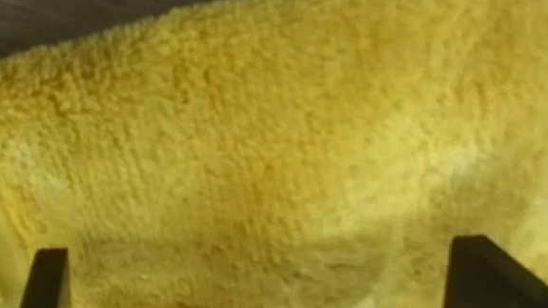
Please report the distance between the lens and the point at (431, 237). Use cm. 17.4
Please report the distance between the lens and the point at (110, 25). Use cm. 15.4
Please report the distance between the lens and the point at (381, 209). Use cm. 16.9
Please report the distance between the lens and the point at (255, 246). Use cm. 16.4
Please report the distance between the lens and the point at (295, 295). Use cm. 16.7
Please report the distance between the lens and the point at (448, 30). Use cm. 16.1
How far away from the viewer does the point at (76, 169) sit, in cm? 14.9
